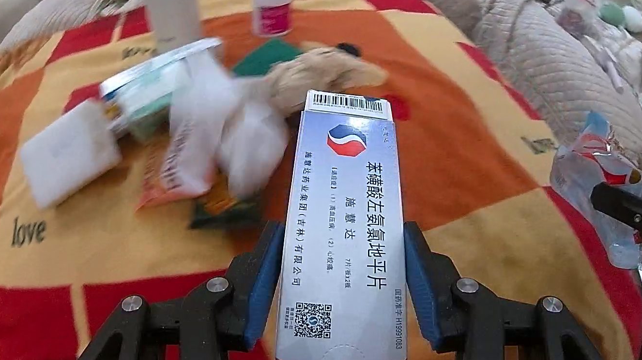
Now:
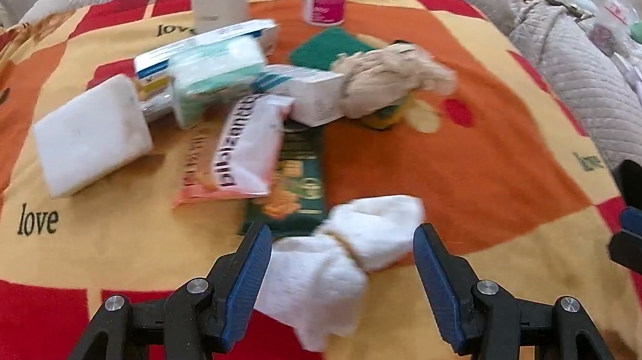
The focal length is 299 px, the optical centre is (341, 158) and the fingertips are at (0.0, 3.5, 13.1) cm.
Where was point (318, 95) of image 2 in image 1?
[250, 102]
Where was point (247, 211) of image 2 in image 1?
[194, 209]
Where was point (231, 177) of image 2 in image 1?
[174, 181]
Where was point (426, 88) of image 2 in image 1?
[349, 82]
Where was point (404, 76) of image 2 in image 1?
[322, 71]
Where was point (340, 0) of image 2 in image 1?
[284, 11]
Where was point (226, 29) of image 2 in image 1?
[178, 50]
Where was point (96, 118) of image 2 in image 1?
[71, 139]
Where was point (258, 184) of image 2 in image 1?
[198, 185]
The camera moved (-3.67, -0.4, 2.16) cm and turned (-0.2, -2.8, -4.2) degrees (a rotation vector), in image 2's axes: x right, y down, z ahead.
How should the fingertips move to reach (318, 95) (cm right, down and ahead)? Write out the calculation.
Same point in image 1: (250, 102)
Lens distortion: too large to triangulate
Depth by eye ≈ 17.6 cm
Right of the camera = (x − centre x) × depth ÷ focal length = (318 − 341) × 17.6 ÷ 299 = -1.4 cm
Down from the camera = (y − centre y) × depth ÷ focal length = (95 − 158) × 17.6 ÷ 299 = -3.7 cm
Offset = (right, down, depth) − fingertips = (-1.4, -3.7, 17.6) − (0.0, 3.5, 13.1) = (-1.4, -7.2, 4.5) cm
Between the fingers? no
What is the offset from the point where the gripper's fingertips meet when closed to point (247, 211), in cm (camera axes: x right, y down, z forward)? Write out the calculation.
Same point in image 1: (194, 209)
Lens distortion: too large to triangulate
Depth by eye ≈ 16.1 cm
Right of the camera ≈ -5.3 cm
Down from the camera ≈ 3.0 cm
Offset = (right, down, depth) − fingertips = (-5.3, 3.0, 16.1) − (0.0, 3.5, 13.1) = (-5.3, -0.5, 3.0) cm
Between the fingers? no
